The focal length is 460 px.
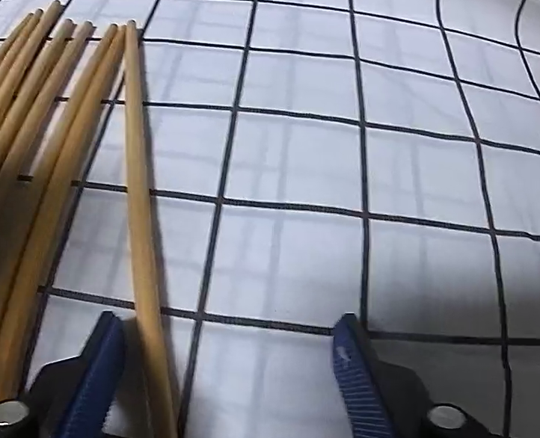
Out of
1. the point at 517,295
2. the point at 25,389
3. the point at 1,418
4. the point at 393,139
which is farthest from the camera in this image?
the point at 393,139

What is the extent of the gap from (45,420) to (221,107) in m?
0.128

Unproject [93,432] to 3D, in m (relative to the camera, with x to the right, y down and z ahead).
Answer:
(-0.035, 0.043, 0.080)

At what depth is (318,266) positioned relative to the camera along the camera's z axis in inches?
5.43

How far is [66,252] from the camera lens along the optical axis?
133 mm

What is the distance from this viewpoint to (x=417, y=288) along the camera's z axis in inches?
5.36

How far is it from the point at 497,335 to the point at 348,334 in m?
0.056

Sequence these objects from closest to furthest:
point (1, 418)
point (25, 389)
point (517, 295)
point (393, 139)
point (1, 418), point (25, 389), point (517, 295), point (393, 139)

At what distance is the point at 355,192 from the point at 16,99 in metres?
0.137

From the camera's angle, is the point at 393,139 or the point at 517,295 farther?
the point at 393,139

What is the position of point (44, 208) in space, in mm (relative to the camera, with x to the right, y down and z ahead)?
(-73, -3, 137)

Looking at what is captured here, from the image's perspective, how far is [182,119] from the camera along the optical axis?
164 millimetres

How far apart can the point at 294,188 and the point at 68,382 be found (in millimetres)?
95

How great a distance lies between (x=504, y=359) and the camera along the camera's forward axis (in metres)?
0.125

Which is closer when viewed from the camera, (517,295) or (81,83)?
(517,295)

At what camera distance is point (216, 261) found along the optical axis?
0.137 meters

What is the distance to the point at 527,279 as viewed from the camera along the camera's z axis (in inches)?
5.49

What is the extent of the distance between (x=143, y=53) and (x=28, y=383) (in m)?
0.138

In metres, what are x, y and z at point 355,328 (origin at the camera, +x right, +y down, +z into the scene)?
(0.022, 0.027, 0.112)

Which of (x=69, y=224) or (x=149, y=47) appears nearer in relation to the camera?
(x=69, y=224)

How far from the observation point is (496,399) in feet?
0.389

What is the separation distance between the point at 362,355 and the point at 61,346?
8.2cm

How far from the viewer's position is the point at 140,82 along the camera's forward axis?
0.565 ft
